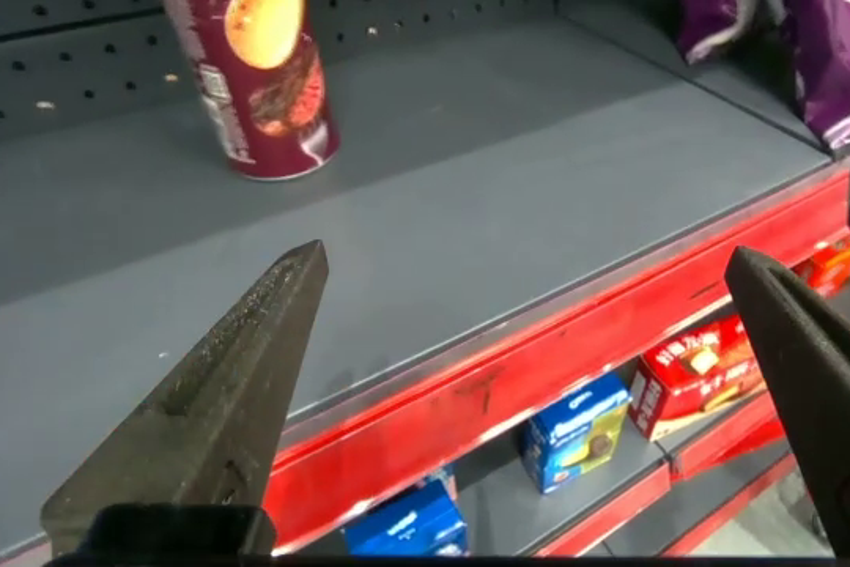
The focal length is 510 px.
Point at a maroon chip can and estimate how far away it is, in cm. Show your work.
Pixel: (246, 40)
Opposite edges: (202, 96), (321, 64)
Size in pixels = √((321 - 202)² + (96 - 64)²) = 123 px
Physical size ≈ 5.9 cm
Depth = focal length × physical size / size in pixels = 510 × 5.9 / 123 = 24.5 cm
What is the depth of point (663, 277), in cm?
25.0
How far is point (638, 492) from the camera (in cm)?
57.6
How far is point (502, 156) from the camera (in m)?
0.31
